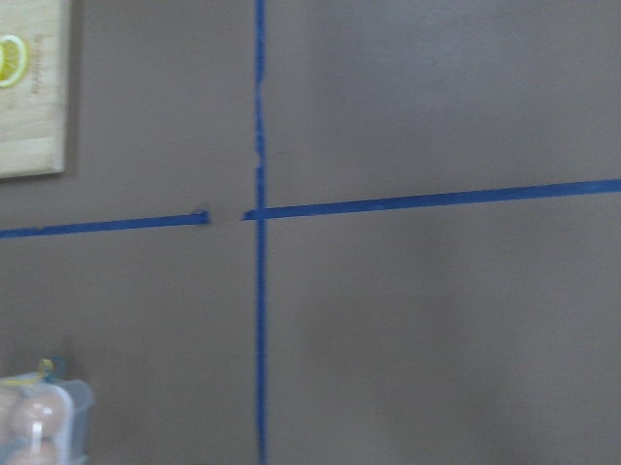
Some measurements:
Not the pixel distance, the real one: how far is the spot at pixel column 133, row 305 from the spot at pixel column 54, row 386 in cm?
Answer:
It's about 10.7 cm.
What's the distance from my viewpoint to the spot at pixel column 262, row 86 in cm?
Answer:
Depth: 43.9 cm.
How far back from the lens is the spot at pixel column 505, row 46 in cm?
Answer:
About 38.3 cm from the camera.
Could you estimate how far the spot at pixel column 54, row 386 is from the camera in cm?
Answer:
Around 44.3 cm.
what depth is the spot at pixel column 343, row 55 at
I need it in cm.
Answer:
Somewhere near 42.0 cm.
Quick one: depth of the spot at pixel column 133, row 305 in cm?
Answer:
Somewhere near 46.0 cm.
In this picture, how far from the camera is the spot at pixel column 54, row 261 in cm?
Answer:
Estimated at 49.0 cm.
